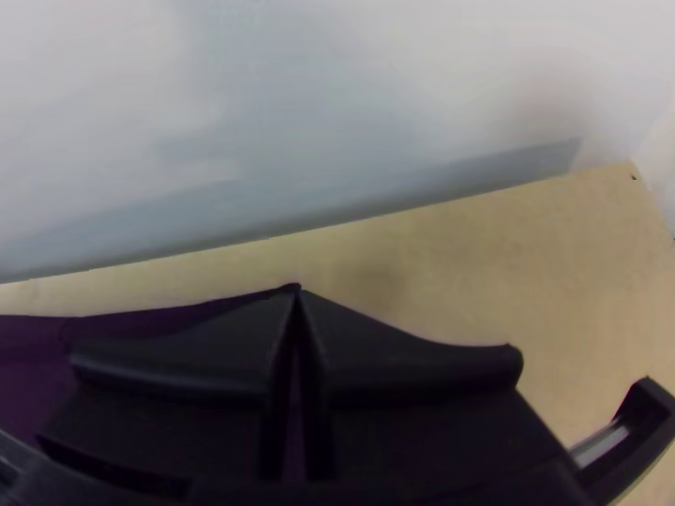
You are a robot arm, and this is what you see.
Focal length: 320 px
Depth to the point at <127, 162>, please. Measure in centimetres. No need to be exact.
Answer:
Maybe 18 centimetres.
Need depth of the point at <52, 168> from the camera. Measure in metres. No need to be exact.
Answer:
It's roughly 0.16 metres from the lens.
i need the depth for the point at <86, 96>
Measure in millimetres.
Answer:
Looks like 126 millimetres.
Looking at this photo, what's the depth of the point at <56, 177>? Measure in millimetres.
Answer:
Around 164 millimetres.
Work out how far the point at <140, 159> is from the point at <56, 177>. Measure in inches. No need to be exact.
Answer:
3 inches
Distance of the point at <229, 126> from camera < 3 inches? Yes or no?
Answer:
No.
